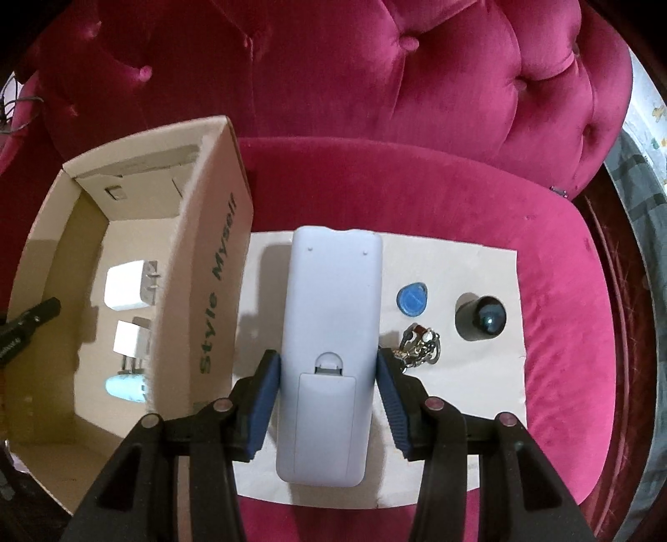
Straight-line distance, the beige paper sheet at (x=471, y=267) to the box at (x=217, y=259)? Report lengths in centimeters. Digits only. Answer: 22.7
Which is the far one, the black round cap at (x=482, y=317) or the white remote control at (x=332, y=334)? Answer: black round cap
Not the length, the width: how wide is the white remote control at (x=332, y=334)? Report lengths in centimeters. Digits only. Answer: 4.4
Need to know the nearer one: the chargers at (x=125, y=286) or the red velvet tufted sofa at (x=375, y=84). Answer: chargers
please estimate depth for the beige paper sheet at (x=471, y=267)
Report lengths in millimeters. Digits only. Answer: 227
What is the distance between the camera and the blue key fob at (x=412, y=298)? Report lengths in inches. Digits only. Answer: 8.4
